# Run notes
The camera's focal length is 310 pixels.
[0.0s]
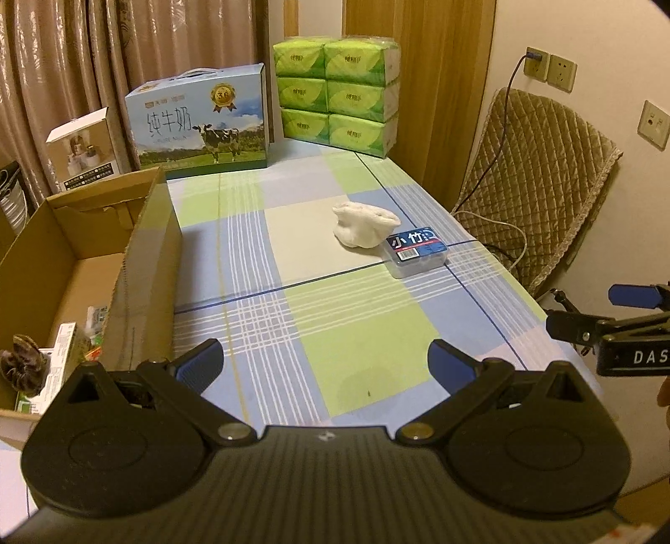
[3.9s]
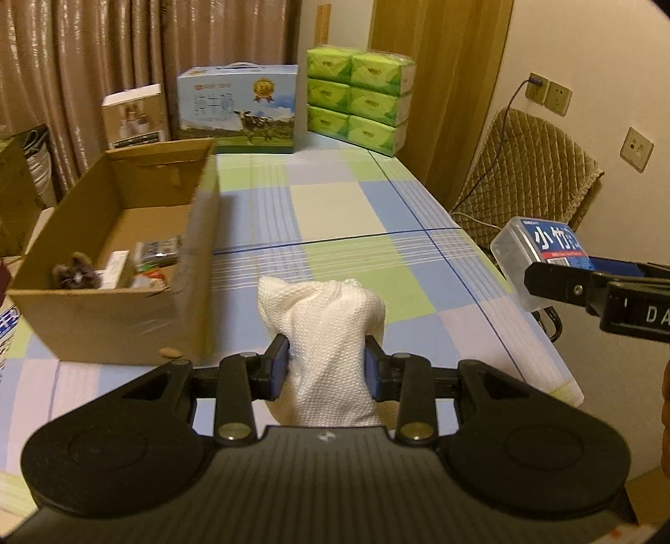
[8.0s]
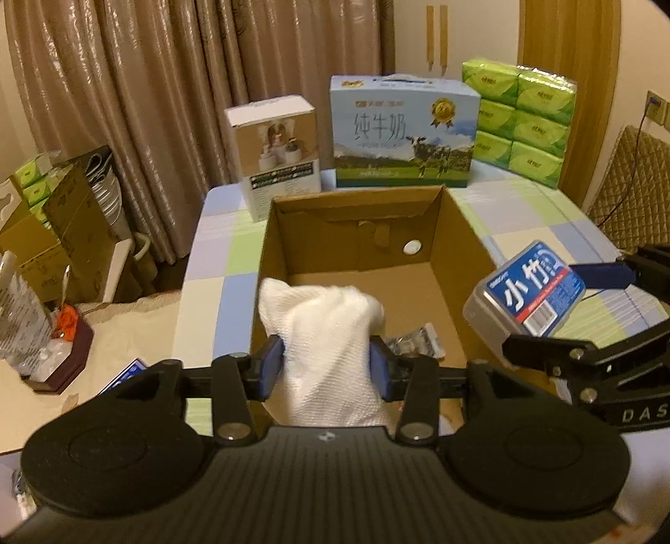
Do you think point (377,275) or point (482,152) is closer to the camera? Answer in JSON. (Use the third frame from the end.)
{"value": "point (377,275)"}
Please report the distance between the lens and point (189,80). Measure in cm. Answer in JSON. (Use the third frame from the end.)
{"value_cm": 46.9}
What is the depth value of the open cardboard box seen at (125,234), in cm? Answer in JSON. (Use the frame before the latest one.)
{"value_cm": 46.3}
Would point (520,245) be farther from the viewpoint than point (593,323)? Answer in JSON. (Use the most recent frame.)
{"value": true}
